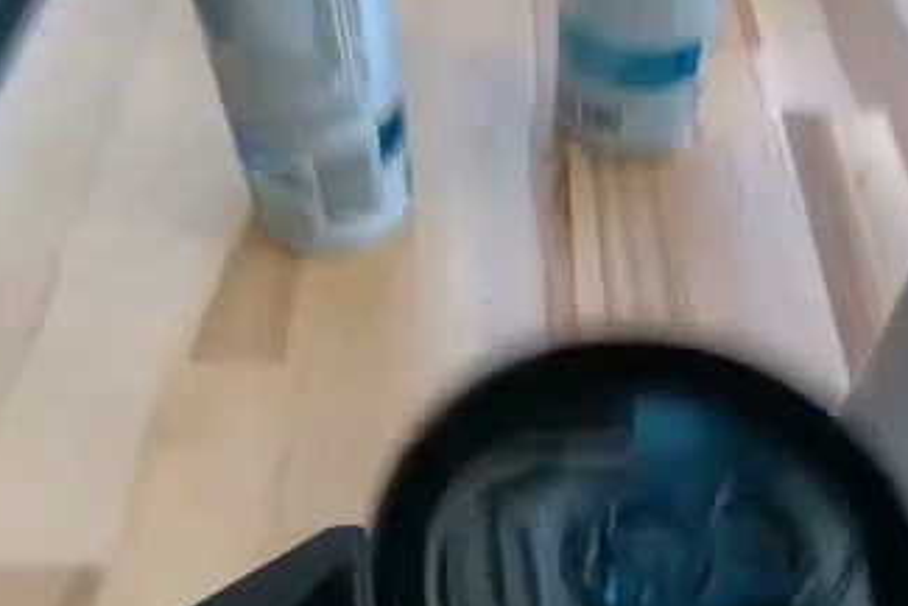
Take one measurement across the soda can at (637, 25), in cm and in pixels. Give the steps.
Actual span ≈ 5.3 cm
Endpoints: (561, 20), (714, 30)
Span in the image = √((714 − 561)² + (30 − 20)²) = 153 px
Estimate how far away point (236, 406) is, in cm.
27.8
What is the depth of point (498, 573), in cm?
9.4
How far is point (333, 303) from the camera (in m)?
0.30
